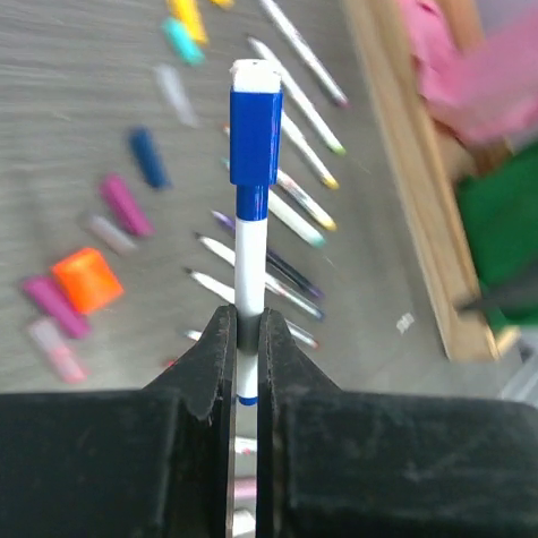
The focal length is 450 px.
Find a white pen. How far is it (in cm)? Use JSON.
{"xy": [262, 50], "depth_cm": 38.7}
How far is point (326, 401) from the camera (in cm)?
3.4
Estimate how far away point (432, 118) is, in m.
0.54
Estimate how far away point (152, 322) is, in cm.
28.6
